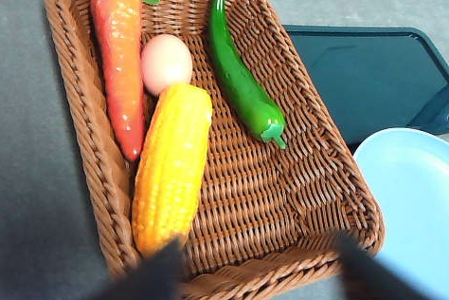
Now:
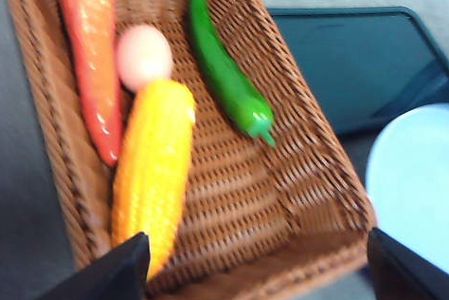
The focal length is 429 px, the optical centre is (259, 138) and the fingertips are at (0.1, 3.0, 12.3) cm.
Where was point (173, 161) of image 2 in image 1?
[191, 155]
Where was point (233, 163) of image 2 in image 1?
[246, 165]
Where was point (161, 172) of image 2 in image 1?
[179, 165]
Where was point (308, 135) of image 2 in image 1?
[318, 140]
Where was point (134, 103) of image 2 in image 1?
[156, 105]
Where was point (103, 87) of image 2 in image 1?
[129, 88]
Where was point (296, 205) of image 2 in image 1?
[305, 206]
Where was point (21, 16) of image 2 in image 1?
[57, 21]
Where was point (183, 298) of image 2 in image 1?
[197, 285]
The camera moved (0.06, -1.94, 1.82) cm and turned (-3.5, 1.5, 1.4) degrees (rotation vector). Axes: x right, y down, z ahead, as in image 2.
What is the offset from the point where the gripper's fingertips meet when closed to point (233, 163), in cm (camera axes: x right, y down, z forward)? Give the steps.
Same point in image 1: (246, 165)
Lens distortion: small
Corrected for the turn = (246, 165) rotated by (3.5, -1.5, -1.4) degrees = (235, 139)
Parallax in y = 139 - 163 = -24 px
Pixels from centre = 139 - 138 = 1 px
Depth = (focal length · move down - pixels from centre · move ahead) / parallax = (429 · (-1.94) - 1 · 1.82) / (-24) = (-832.26 - 1.82) / (-24) = -834.08 / (-24) = 34.8 cm
Right of the camera = (x - centre x) · depth / focal length = (233 - 259) · 34.8 / 429 = -2.1 cm
Down from the camera = (y - centre y) · depth / focal length = (163 - 138) · 34.8 / 429 = 2.0 cm
Offset = (right, down, depth) - fingertips = (-2.1, 2.0, 34.8) - (0.1, 3.0, 12.3) = (-2.2, -1.0, 22.5) cm
Would closing now pinch that exact spot? no
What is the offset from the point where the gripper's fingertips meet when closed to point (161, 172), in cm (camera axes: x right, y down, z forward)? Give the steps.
Same point in image 1: (179, 165)
Lens distortion: small
Corrected for the turn = (179, 165) rotated by (3.5, -1.5, -1.4) degrees = (168, 141)
Parallax in y = 141 - 172 = -31 px
Pixels from centre = 141 - 138 = 3 px
Depth = (focal length · move down - pixels from centre · move ahead) / parallax = (429 · (-1.94) - 3 · 1.82) / (-31) = (-832.26 - 5.46) / (-31) = -837.72 / (-31) = 27.0 cm
Right of the camera = (x - centre x) · depth / focal length = (161 - 259) · 27.0 / 429 = -6.2 cm
Down from the camera = (y - centre y) · depth / focal length = (172 - 138) · 27.0 / 429 = 2.1 cm
Offset = (right, down, depth) - fingertips = (-6.2, 2.1, 27.0) - (0.1, 3.0, 12.3) = (-6.3, -0.9, 14.7) cm
Would closing now pinch that exact spot? no
